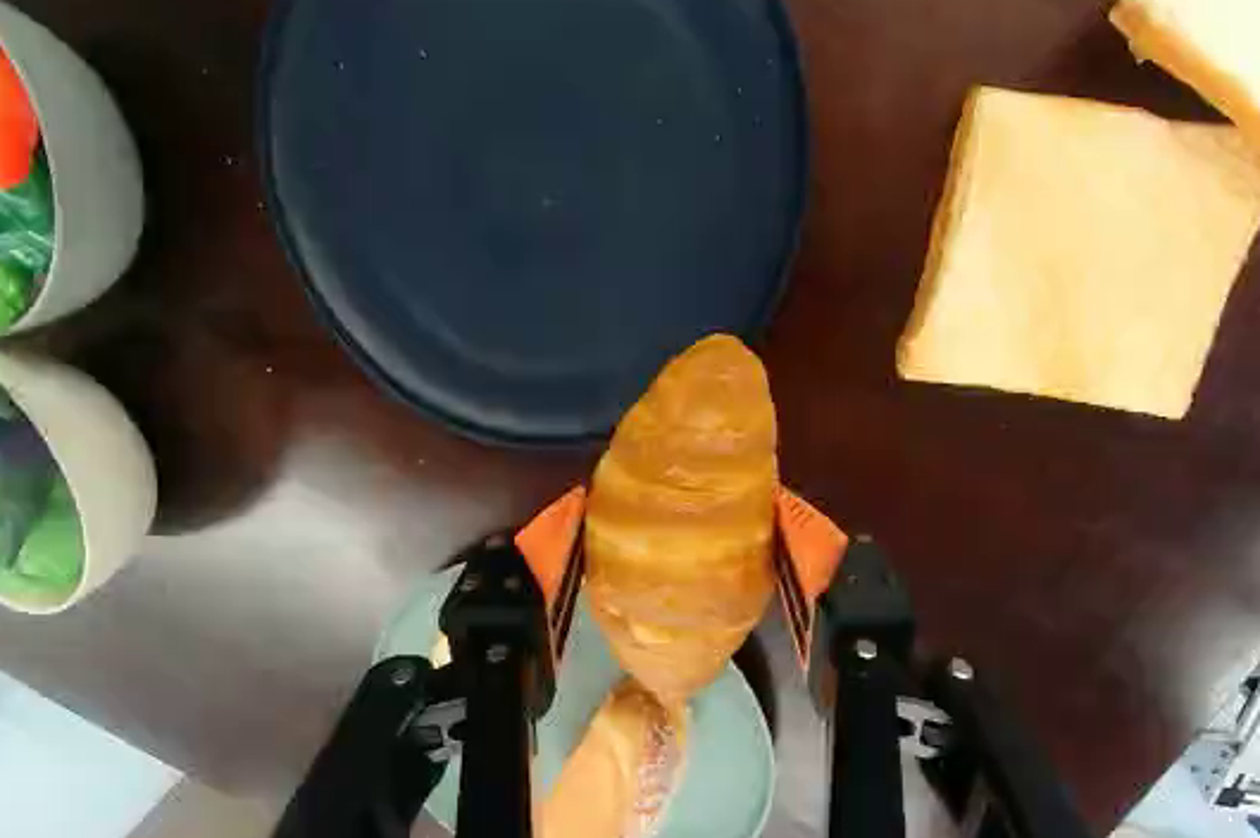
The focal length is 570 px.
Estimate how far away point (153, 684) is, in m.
0.423
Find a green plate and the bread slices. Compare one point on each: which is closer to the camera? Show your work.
Green plate: at (730, 786), depth ≈ 34.0 cm
Bread slices: at (1084, 246), depth ≈ 21.4 cm
Comparison: 21.4 < 34.0
Answer: bread slices
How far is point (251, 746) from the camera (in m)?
0.421
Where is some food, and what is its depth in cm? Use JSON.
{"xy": [608, 786], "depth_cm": 29.2}
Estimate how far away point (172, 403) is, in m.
0.346
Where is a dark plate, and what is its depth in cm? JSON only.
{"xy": [534, 129], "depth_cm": 25.4}
